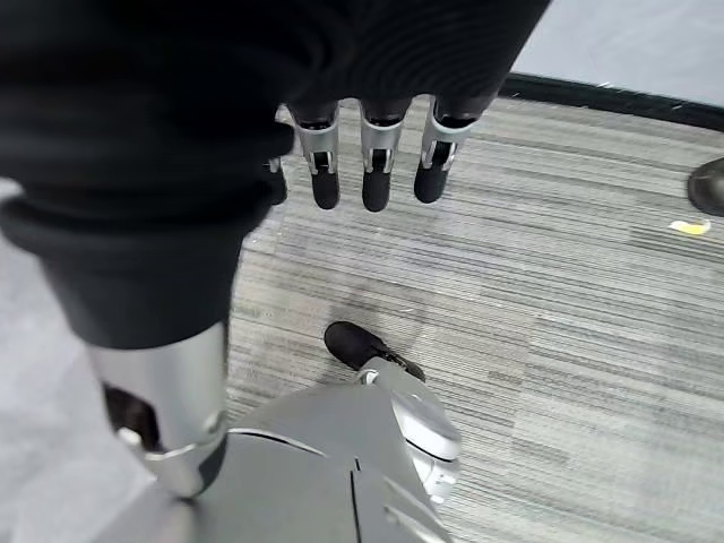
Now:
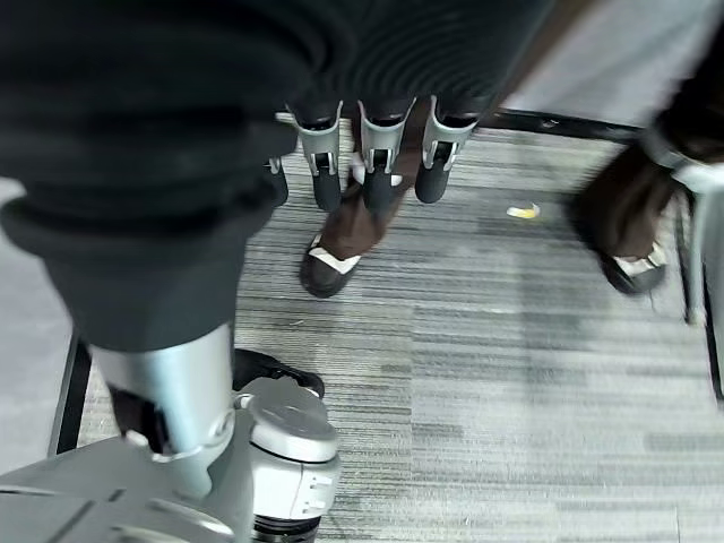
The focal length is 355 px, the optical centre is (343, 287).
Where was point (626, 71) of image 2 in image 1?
out of view
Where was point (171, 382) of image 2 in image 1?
moved
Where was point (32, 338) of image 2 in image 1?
hidden
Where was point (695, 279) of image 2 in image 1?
out of view
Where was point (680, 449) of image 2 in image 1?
out of view
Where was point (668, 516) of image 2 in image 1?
out of view
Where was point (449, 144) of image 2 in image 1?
on the gripper
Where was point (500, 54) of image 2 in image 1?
on the gripper
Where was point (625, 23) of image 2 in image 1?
out of view
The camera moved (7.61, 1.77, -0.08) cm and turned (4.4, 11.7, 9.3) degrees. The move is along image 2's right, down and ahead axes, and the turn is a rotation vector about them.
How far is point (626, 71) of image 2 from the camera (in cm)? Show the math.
Match in image 1: out of view, so can't triangulate
Estimated depth ~ 57.2 cm
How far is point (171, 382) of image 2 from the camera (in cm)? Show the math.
Match in image 1: it moved, so can't triangulate
Estimated depth ~ 15.8 cm
